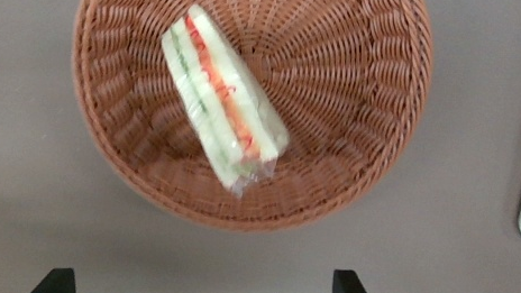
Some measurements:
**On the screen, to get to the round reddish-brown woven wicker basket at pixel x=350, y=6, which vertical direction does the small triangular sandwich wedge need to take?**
up

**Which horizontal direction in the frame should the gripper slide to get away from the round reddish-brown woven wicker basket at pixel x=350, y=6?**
left

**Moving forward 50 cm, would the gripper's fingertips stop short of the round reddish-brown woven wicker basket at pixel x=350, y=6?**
nope

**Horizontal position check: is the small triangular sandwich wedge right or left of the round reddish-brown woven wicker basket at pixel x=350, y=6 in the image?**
left

